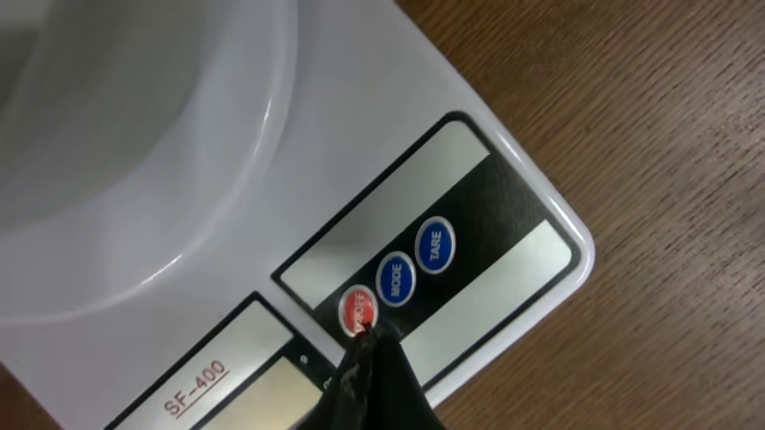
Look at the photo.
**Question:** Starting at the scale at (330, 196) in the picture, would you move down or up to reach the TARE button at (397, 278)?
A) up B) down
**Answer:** B

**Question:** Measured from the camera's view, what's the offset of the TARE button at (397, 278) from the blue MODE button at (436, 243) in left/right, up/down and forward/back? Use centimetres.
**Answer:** 1 cm left / 1 cm down / 0 cm forward

